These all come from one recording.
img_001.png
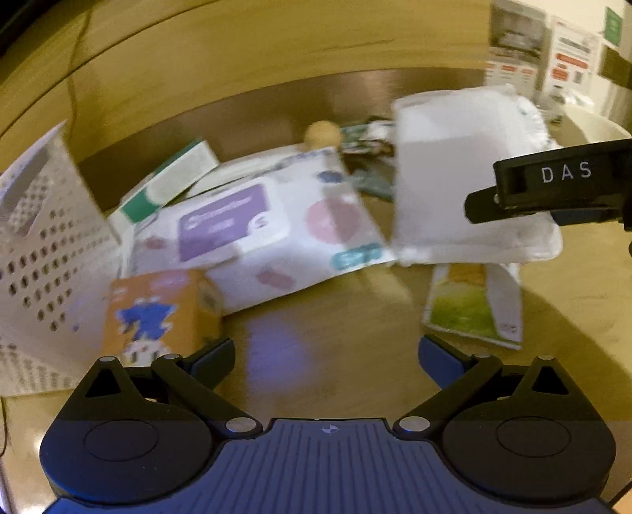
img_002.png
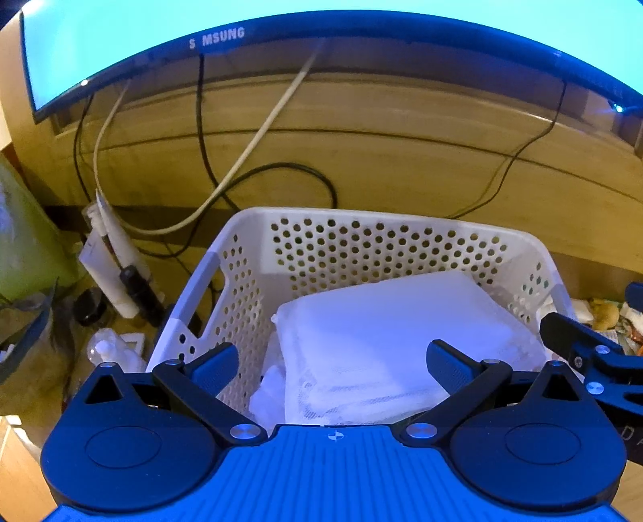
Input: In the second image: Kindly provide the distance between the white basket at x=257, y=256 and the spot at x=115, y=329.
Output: 269 millimeters
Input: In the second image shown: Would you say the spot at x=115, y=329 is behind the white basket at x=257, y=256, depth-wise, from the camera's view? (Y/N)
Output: Y
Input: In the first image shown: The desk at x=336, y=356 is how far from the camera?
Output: 185 millimeters
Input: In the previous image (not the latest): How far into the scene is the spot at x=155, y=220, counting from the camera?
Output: 248 millimeters
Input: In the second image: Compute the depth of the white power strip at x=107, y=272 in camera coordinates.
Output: 300 millimeters
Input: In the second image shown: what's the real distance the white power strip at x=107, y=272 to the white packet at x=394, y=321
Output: 339 millimeters
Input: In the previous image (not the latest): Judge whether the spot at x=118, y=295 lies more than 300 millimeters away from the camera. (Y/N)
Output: N
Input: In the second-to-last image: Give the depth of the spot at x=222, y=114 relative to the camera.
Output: 289 millimeters
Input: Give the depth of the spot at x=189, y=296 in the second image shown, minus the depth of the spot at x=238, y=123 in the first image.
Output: -99 millimeters
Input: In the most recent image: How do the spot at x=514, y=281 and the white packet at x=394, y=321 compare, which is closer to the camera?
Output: The white packet at x=394, y=321
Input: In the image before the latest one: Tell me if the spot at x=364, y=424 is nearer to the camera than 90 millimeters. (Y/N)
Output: Y
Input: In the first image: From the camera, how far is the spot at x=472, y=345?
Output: 181 millimeters
